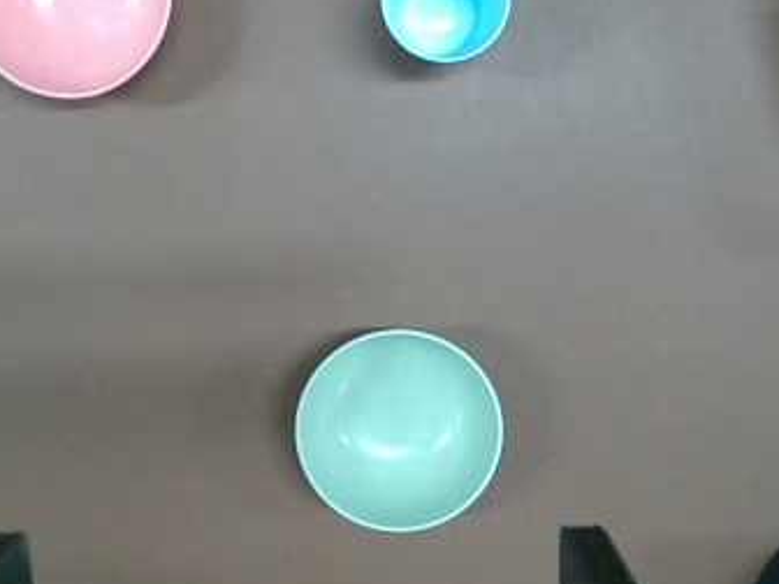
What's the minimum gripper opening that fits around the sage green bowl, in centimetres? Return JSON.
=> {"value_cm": 13.8}
